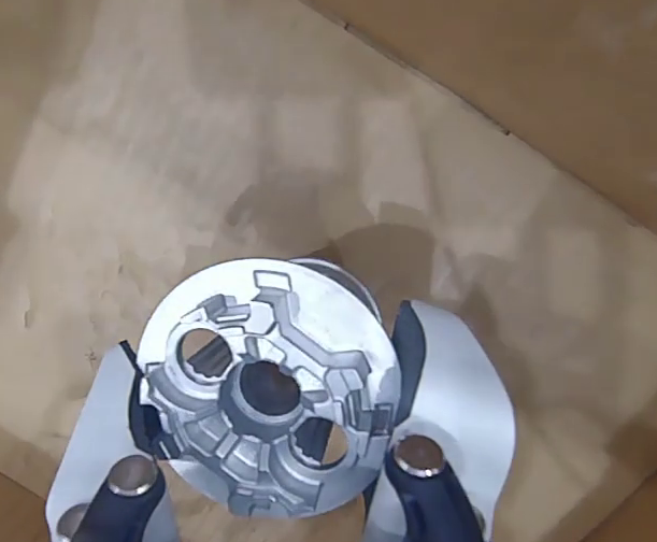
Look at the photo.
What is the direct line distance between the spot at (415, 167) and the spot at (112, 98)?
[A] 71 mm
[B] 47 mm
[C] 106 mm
[C] 106 mm

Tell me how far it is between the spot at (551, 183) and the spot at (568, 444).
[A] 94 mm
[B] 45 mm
[A] 94 mm

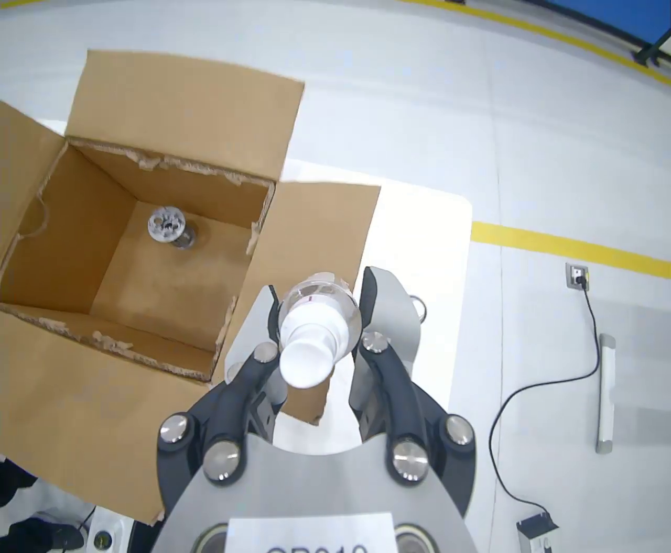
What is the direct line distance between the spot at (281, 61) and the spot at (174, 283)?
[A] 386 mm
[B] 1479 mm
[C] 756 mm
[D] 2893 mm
[B] 1479 mm

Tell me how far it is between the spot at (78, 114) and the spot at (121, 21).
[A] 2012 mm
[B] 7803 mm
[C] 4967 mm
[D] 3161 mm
[A] 2012 mm

